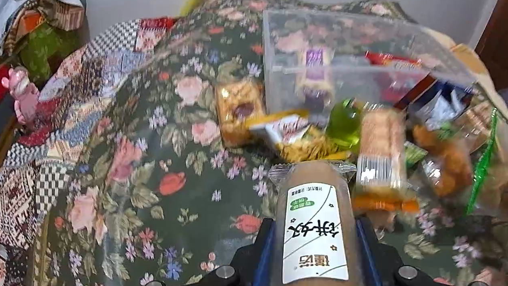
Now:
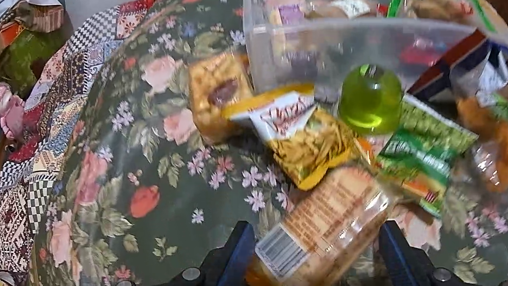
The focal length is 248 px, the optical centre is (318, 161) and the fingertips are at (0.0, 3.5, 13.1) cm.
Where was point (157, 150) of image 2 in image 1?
[185, 148]
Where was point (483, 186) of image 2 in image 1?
[432, 190]
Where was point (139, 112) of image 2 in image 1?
[172, 117]
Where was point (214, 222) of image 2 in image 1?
[229, 200]
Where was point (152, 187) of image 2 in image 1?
[179, 174]
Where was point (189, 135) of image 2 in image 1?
[212, 140]
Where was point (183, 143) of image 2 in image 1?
[206, 145]
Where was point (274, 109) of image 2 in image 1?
[281, 124]
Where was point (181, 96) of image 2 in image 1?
[206, 110]
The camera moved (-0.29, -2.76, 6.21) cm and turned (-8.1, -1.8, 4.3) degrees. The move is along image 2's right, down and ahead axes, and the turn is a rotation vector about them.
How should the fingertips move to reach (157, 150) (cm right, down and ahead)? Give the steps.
Same point in image 1: (185, 148)
Lens distortion: too large to triangulate
Depth by eye ≈ 16.9 cm
Right of the camera ≈ -12.9 cm
Down from the camera ≈ -0.9 cm
Offset = (right, down, depth) - fingertips = (-12.9, -0.9, 16.9) - (0.0, 3.5, 13.1) = (-12.9, -4.4, 3.8) cm
If I closed now, would that point be between the fingertips? no
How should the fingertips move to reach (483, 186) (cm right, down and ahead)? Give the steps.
Same point in image 1: (432, 190)
Lens distortion: too large to triangulate
Depth by eye ≈ 14.3 cm
Right of the camera ≈ 11.3 cm
Down from the camera ≈ 1.7 cm
Offset = (right, down, depth) - fingertips = (11.3, 1.7, 14.3) - (0.0, 3.5, 13.1) = (11.3, -1.8, 1.2) cm
If I closed now, would that point be between the fingertips? no
